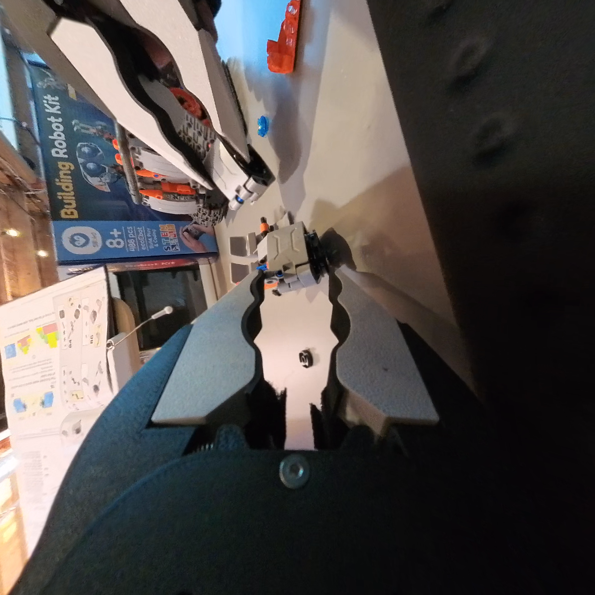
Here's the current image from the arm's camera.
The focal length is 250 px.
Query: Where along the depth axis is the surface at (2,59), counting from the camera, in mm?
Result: 4465
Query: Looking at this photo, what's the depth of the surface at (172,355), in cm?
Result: 8.0
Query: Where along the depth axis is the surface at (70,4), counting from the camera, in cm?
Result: 12.7
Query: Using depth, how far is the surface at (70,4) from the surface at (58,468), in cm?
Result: 56.1
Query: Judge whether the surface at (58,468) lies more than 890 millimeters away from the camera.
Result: no
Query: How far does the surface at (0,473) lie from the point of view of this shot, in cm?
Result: 261.0
